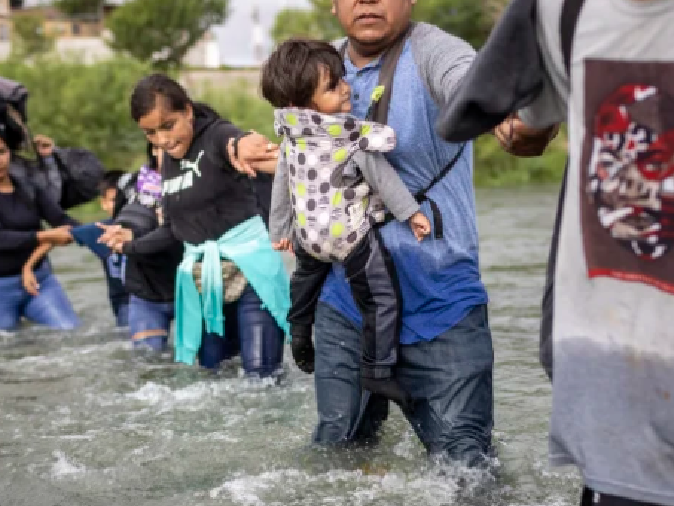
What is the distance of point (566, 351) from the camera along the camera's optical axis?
3.07m

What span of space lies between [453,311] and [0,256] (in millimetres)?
5908

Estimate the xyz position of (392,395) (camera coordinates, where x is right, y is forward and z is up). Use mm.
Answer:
(205, 4953, -528)

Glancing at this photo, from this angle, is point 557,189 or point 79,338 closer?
point 79,338

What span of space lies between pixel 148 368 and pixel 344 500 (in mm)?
3706

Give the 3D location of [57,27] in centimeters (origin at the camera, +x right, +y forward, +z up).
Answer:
(-1319, 6359, 1064)

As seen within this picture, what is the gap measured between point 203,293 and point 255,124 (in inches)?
1101

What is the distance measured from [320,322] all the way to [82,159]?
5990mm

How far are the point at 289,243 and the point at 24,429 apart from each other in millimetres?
2634

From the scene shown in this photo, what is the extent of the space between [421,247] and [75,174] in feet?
20.5

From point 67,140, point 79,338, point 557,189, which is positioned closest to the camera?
point 79,338

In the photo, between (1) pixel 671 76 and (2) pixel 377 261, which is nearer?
(1) pixel 671 76

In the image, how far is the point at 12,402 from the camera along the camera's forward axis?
8.17m

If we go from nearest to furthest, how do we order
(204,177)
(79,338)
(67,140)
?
1. (204,177)
2. (79,338)
3. (67,140)

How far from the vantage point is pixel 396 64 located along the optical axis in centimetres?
483

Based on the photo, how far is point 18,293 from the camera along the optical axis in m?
10.3

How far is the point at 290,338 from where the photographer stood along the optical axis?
556 cm

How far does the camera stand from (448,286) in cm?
489

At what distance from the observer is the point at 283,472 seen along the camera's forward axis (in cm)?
573

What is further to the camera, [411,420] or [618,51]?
[411,420]

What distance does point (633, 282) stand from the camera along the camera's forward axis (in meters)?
2.90

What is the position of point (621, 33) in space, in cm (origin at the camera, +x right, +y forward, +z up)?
(62, 288, 48)

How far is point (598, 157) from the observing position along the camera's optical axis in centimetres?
294
